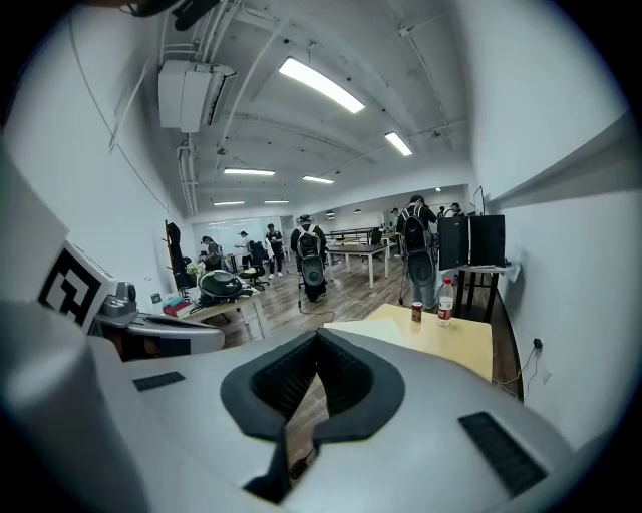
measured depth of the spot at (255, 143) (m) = 3.2
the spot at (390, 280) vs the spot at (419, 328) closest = spot at (419, 328)
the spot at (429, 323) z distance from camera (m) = 0.6
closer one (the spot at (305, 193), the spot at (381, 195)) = spot at (381, 195)
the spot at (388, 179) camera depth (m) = 4.5
